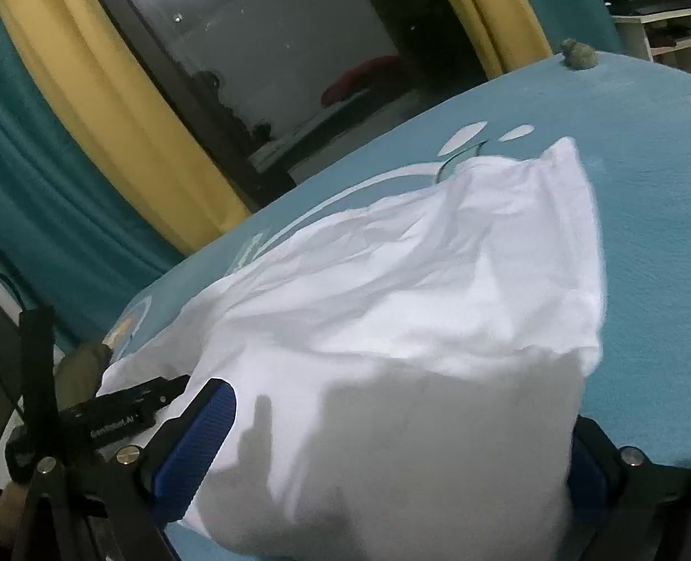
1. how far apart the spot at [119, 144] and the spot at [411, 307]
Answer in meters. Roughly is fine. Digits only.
0.76
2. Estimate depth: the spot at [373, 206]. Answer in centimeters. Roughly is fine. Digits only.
31
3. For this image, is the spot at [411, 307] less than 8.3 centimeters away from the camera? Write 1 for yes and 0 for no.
0
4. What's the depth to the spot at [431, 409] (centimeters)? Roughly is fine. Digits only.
11
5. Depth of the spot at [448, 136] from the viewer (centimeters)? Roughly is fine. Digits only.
35
